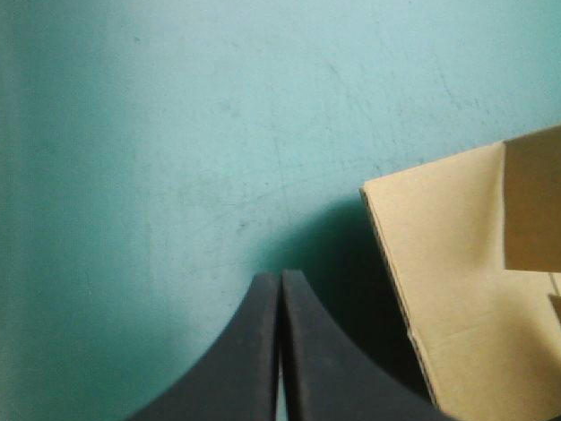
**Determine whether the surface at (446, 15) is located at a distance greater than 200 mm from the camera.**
yep

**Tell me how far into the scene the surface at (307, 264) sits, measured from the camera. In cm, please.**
around 28.9 cm

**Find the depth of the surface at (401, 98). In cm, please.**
around 34.9 cm

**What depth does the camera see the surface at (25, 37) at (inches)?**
around 10.6 in

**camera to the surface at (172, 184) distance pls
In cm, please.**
around 27.5 cm

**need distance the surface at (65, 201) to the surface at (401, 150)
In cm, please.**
around 23.3 cm

